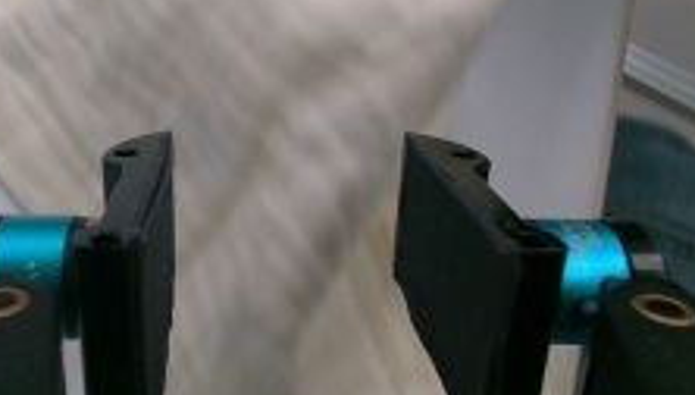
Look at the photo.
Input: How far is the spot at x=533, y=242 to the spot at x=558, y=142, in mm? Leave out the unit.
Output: 166
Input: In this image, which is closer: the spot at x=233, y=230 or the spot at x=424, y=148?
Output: spot at x=424, y=148
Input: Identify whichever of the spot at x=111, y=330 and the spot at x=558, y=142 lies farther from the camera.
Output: spot at x=558, y=142
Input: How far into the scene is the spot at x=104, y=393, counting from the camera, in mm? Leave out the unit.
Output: 73
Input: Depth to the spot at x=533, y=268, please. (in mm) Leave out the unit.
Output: 76
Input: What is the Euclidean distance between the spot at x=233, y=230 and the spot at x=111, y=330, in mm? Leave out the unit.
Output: 91
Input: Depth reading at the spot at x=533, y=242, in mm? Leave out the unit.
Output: 79
